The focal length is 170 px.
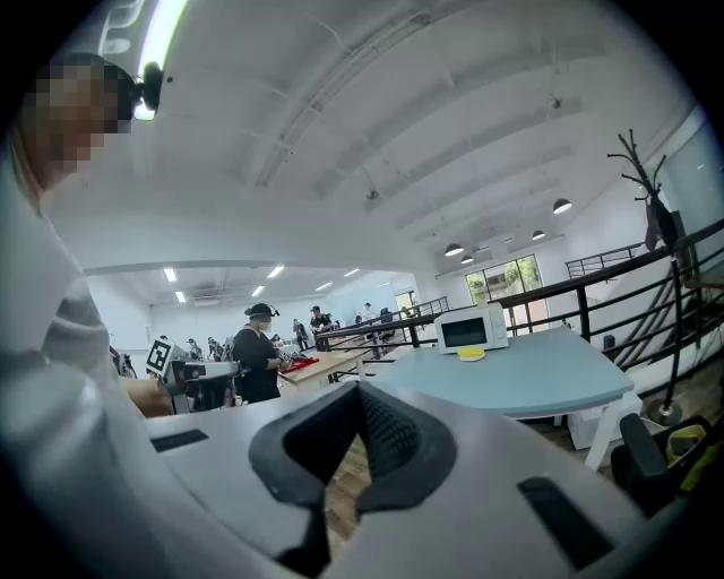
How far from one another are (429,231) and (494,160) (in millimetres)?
3177

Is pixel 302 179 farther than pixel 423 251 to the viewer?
No

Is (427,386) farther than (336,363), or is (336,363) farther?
(336,363)

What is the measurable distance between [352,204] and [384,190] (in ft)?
2.66

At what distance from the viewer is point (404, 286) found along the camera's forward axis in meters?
5.59

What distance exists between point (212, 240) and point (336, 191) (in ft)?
8.21

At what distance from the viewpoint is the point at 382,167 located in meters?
2.85

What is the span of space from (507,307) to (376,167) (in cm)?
318.4

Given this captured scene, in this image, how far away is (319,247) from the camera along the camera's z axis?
9.411ft

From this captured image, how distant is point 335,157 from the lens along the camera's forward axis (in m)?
2.34

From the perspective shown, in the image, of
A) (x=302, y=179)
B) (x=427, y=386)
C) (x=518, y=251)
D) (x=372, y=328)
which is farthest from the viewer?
(x=518, y=251)

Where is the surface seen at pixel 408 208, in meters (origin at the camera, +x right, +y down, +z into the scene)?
(1.328, -2.446, 4.418)

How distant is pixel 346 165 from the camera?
8.180 ft

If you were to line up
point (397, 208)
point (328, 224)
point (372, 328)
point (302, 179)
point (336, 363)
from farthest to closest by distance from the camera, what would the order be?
1. point (397, 208)
2. point (328, 224)
3. point (302, 179)
4. point (372, 328)
5. point (336, 363)

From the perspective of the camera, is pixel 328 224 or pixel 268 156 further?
pixel 328 224

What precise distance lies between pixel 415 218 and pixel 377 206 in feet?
4.89

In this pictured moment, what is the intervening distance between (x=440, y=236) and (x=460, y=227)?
84.0 cm

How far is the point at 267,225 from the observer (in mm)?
2194

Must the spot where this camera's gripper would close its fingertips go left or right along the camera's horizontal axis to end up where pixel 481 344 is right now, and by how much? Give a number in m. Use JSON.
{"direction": "right", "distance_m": 0.736}

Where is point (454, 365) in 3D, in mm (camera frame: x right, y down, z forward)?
(520, 397, 855)

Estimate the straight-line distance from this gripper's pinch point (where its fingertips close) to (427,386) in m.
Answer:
0.81

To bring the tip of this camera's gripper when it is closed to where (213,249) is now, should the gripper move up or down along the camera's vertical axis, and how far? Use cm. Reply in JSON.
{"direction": "up", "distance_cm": 59.3}

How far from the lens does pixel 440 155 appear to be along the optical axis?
2.73 m

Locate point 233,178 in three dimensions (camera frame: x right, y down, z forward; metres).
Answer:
(-1.863, -1.710, 1.849)

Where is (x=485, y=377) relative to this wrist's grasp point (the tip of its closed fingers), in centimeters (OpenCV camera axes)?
(55.6, 30.9, 51.0)

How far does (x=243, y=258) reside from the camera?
1.88 m

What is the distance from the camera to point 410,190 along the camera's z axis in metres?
3.65
